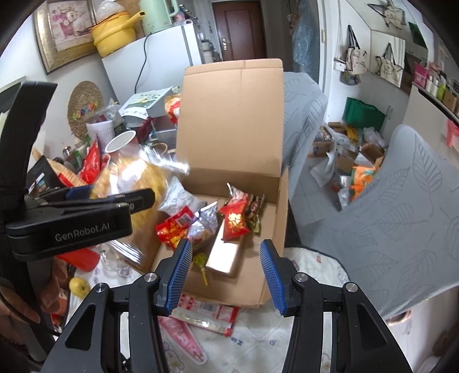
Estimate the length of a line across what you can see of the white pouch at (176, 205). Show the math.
True size ≈ 6.4 cm
Endpoints: (168, 215), (188, 192)
Apparent size = √((188 - 168)² + (215 - 192)²) = 30 px
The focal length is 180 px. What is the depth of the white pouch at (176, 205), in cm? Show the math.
Distance from the camera = focal length · true size / apparent size = 180 · 6.4 / 30 = 38.4 cm
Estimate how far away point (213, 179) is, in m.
0.378
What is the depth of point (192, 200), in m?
0.365
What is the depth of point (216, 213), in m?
0.340
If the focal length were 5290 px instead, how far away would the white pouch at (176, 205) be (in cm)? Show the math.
Distance from the camera = focal length · true size / apparent size = 5290 · 6.4 / 30 = 1128.5 cm
